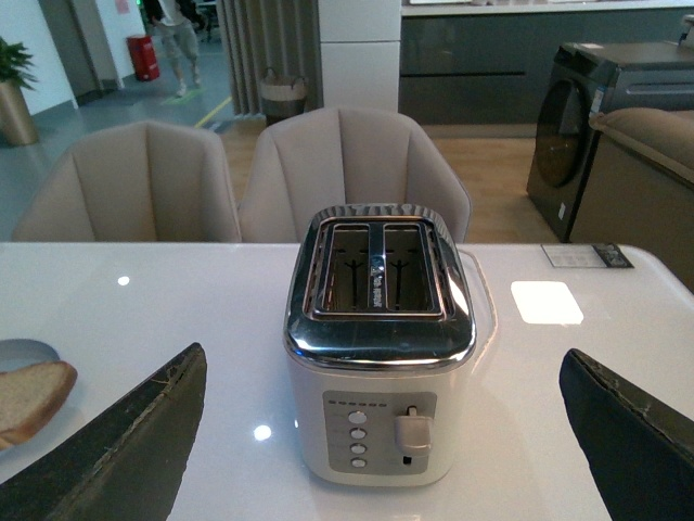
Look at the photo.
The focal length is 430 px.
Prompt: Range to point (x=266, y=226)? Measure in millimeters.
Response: Close to 883 mm.

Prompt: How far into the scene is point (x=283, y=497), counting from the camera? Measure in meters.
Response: Roughly 0.404 m.

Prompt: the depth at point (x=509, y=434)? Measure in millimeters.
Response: About 457 mm from the camera.

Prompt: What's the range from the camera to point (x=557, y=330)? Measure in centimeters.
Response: Its depth is about 59.8 cm.

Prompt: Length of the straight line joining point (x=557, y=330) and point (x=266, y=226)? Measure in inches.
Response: My estimate is 22.3 in.

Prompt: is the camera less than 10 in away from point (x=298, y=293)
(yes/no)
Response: no

